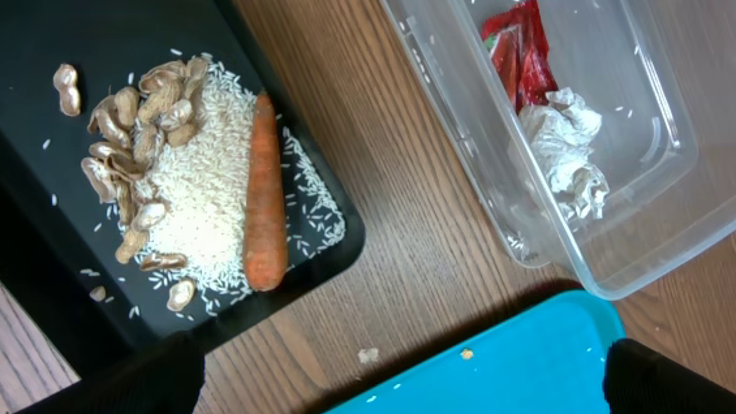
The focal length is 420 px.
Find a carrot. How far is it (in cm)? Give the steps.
Pixel: (266, 248)
Endpoints: (265, 95), (265, 289)
Size in pixels = 289 - 95 = 194 px
Physical size ~ 12.4 cm
Depth = focal length * physical size / size in pixels = 420 * 12.4 / 194 = 26.8 cm
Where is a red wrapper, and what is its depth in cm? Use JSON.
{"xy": [512, 29], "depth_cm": 29.0}
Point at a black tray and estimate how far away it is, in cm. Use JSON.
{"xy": [100, 21], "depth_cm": 25.4}
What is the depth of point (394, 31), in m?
0.297
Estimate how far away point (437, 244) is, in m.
0.324
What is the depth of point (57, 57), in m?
0.252
